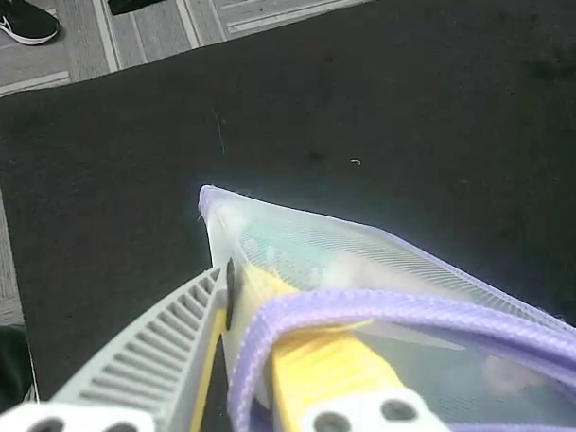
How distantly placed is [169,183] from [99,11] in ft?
3.547

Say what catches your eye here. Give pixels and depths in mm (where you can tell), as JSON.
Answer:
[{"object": "translucent pouch", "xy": [363, 263]}, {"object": "shoe", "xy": [18, 17], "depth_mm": 1100}]

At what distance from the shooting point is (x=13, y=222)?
0.304 meters

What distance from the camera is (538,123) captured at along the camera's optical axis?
34.2 cm

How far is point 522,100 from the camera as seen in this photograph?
1.147 feet

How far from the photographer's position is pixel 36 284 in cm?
28.9

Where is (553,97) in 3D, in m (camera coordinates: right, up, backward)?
(0.213, 0.095, -0.351)

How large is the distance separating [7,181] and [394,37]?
33.1 cm

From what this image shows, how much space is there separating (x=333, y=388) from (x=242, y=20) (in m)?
1.202

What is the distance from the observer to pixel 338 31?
37.1cm

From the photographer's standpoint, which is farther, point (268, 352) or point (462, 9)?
point (462, 9)

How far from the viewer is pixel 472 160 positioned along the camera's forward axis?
0.330m

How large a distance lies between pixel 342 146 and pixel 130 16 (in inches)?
41.78

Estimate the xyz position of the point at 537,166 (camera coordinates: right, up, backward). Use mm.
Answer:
(187, 37, -329)

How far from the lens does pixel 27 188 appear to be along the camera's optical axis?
1.028 feet

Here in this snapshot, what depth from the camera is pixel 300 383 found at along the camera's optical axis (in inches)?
3.33
